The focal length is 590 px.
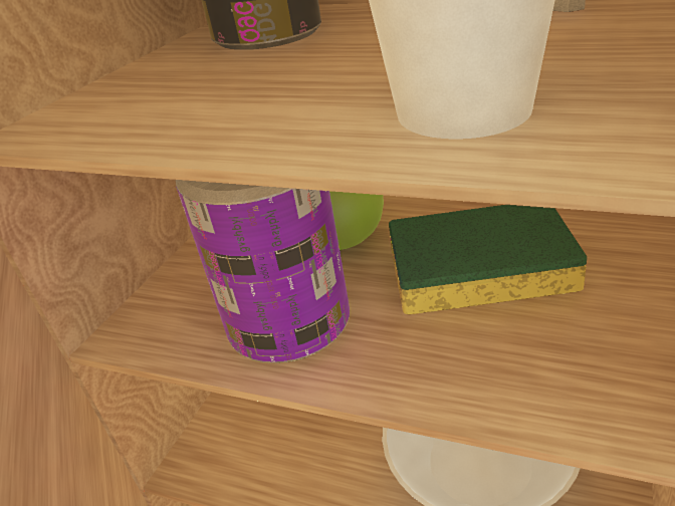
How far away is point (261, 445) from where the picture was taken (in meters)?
0.455

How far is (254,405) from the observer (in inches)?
19.26

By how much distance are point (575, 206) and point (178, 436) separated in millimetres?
384

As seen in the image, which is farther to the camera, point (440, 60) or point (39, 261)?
point (39, 261)

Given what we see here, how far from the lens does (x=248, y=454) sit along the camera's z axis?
45.0cm

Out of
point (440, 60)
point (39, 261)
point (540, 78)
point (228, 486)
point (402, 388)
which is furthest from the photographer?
point (228, 486)

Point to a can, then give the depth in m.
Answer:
(269, 266), 0.291 m

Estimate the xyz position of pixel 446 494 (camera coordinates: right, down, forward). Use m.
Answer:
(0.073, 0.161, 0.391)

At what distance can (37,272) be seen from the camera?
339 millimetres

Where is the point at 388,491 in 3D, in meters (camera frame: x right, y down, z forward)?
(0.035, 0.164, 0.405)

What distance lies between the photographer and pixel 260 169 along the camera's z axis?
9.10 inches

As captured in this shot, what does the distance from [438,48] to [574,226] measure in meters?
0.238

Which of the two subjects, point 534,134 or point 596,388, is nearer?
point 534,134

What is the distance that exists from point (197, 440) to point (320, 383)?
0.648ft

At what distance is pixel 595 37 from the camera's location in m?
0.310

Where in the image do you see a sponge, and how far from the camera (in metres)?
[484,257], 0.343 metres

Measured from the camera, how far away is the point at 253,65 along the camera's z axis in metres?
0.347

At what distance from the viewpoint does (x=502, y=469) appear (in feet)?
1.312

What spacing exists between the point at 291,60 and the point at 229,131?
3.88 inches
